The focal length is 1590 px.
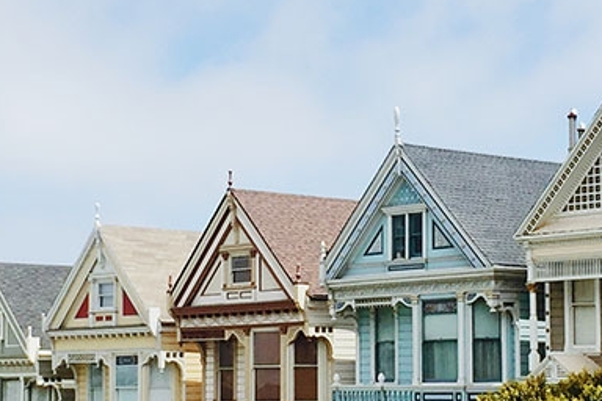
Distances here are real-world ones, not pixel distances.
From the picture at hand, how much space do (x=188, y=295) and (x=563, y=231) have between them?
1538 centimetres

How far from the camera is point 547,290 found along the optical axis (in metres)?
39.0

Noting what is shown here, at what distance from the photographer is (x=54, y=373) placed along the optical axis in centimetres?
5575

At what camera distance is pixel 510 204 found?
43.4m

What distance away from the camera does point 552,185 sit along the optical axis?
38.2 m

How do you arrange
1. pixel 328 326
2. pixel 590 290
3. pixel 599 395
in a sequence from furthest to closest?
pixel 328 326
pixel 590 290
pixel 599 395

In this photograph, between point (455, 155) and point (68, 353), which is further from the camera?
point (68, 353)

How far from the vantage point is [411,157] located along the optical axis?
140ft

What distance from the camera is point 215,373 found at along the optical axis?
49523 millimetres

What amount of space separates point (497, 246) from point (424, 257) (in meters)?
2.11

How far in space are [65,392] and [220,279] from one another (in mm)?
10685

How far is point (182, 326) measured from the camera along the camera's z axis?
164ft

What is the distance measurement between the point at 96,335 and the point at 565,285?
63.2 ft

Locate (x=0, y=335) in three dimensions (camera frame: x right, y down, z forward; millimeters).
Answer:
(-10997, 4966, 58062)

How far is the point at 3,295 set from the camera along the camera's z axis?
57.5 metres

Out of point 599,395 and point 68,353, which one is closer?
point 599,395

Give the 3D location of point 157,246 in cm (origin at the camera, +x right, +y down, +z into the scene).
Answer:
(-484, 156, 5354)

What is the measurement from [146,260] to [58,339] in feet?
15.3

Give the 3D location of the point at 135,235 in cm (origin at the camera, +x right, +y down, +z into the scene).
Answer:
(-557, 119, 5348)

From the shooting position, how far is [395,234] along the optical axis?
142 feet

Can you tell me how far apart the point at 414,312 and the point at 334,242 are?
4272 mm

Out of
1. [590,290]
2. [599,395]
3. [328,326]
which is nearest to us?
[599,395]

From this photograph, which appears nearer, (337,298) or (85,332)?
(337,298)
